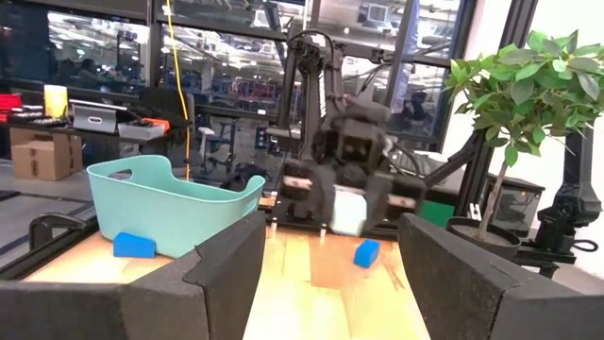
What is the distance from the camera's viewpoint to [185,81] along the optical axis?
328.6 cm

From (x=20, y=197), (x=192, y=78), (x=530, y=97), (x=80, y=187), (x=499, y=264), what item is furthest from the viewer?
(x=192, y=78)

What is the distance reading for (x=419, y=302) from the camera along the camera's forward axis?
8.9 cm

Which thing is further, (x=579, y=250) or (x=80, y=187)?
(x=80, y=187)

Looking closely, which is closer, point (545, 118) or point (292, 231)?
point (545, 118)

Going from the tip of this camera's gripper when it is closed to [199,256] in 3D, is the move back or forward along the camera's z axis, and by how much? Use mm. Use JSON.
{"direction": "back", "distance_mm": 39}

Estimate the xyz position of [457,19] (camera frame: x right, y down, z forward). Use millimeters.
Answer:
(1628, -1644, 3230)

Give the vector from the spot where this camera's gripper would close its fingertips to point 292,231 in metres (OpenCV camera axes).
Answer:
(-0.037, 0.106, 0.543)

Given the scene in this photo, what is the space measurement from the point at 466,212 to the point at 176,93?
94.08 inches

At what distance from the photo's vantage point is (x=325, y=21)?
10.716ft

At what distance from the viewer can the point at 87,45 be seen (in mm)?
3112

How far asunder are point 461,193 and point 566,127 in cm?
25.1

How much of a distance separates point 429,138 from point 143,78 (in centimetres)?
319.5

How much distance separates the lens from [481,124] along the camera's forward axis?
0.542 meters

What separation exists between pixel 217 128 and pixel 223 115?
0.159 metres

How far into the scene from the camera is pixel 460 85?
0.532m

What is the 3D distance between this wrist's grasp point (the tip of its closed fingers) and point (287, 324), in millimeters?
326

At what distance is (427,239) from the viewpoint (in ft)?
0.275

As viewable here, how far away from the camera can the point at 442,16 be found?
10.588 ft

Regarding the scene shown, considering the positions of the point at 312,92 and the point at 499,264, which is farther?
the point at 312,92

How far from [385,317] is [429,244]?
0.399m

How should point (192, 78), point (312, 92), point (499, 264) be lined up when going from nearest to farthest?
point (499, 264), point (312, 92), point (192, 78)

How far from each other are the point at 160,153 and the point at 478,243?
198.1cm

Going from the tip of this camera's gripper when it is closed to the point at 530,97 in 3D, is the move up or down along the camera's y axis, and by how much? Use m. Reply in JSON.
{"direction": "up", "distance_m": 0.128}

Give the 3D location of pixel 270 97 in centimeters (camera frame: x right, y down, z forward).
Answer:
(-37.9, -83.3, 336.8)

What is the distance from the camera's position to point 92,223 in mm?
518

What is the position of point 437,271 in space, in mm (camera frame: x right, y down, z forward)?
(34, 26, 79)
